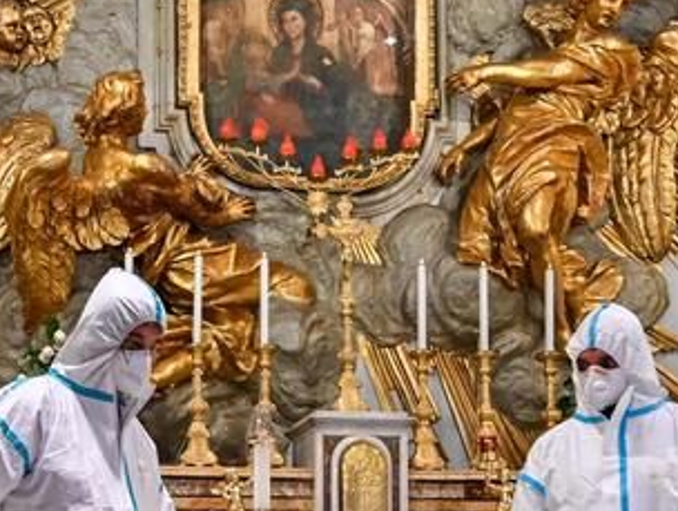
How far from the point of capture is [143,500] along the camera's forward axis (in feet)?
19.6

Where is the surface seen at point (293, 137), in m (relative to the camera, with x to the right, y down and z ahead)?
(-0.24, -0.63, 11.33)

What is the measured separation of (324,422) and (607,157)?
270cm

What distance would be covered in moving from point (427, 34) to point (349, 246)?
1.34m

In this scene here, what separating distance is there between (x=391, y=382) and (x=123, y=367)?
17.4ft

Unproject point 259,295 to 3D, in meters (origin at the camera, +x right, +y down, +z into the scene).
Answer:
(-0.40, 0.20, 10.85)

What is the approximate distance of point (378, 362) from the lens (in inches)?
440

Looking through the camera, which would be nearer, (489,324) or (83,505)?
(83,505)

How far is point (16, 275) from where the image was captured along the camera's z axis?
10.7m

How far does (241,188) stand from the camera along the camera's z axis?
36.8 ft

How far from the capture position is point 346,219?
1103 cm

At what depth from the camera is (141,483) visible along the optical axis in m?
6.00

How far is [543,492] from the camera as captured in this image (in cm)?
697

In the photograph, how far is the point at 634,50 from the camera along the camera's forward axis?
11.4m

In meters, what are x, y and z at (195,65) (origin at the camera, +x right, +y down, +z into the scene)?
(-0.76, -1.00, 11.24)

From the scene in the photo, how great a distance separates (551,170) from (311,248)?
4.38 feet

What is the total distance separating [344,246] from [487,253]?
2.56 ft

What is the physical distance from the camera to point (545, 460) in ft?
23.0

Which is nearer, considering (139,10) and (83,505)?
(83,505)

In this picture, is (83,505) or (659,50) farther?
(659,50)

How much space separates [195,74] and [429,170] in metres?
1.35
